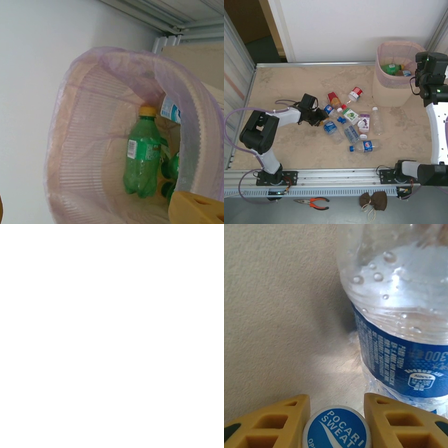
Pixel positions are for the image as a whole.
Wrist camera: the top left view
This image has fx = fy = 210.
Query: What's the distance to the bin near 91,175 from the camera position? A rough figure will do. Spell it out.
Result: three hundred eighty millimetres
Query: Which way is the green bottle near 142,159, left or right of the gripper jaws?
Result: right
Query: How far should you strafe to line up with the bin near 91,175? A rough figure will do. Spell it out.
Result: ten millimetres to the right
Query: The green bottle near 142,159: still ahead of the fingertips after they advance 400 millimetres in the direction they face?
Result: no
